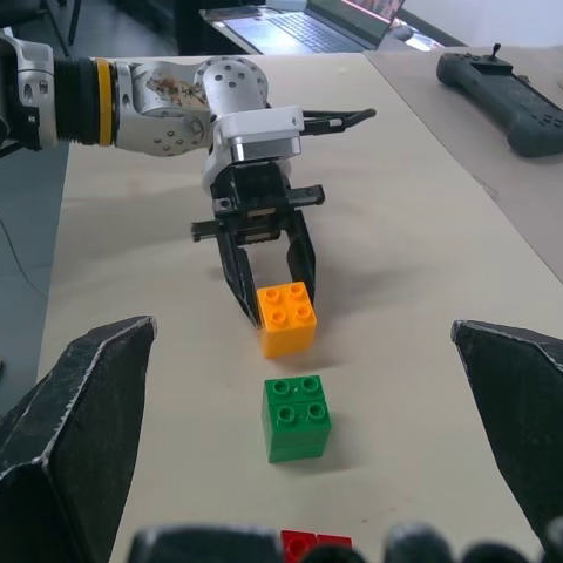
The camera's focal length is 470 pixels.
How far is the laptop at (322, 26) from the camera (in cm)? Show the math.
True span: about 37.9 cm
Opposite edges: (231, 29), (390, 24)
Span in pixels = sqrt((390 - 231)^2 + (29 - 24)^2) = 159 px
Distance = focal length * true span / span in pixels = 470 * 37.9 / 159 = 112.0 cm
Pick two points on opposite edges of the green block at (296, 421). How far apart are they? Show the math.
True span: about 4.5 cm
Opposite edges: (292, 377), (301, 458)
Span in pixels = sqrt((301 - 292)^2 + (458 - 377)^2) = 81 px
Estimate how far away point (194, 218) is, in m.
0.389
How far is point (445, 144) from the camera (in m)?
0.505
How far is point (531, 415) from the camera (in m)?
0.076
